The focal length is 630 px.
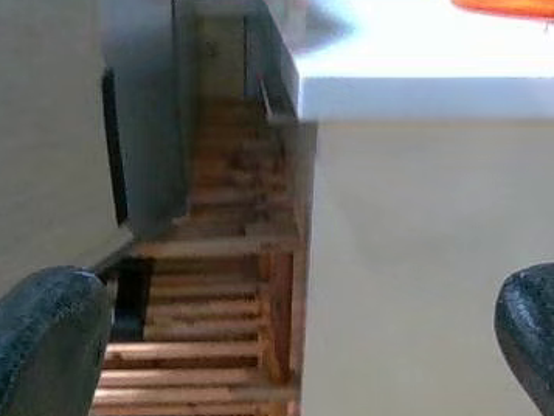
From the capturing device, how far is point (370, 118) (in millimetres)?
458

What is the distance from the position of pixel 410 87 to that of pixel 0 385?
0.418 meters

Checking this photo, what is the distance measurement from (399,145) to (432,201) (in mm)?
58

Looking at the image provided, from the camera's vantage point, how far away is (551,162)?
48.6cm

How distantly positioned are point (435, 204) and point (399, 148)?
59 mm

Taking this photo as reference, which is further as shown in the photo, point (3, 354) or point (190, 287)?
point (190, 287)

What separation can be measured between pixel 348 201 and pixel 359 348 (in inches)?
6.02

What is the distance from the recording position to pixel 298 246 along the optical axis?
0.546 meters

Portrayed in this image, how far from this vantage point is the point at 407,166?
19.03 inches

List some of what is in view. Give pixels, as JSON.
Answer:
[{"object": "white counter", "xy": [458, 348]}]

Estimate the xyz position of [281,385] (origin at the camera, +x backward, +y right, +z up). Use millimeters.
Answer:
(-633, 4, -184)

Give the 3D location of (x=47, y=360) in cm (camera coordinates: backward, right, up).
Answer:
(-7.5, -2.9, -1.9)

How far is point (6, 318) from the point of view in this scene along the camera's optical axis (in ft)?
0.248

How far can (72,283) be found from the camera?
0.297 feet

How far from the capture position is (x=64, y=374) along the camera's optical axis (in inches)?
3.18

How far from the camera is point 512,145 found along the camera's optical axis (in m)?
0.477
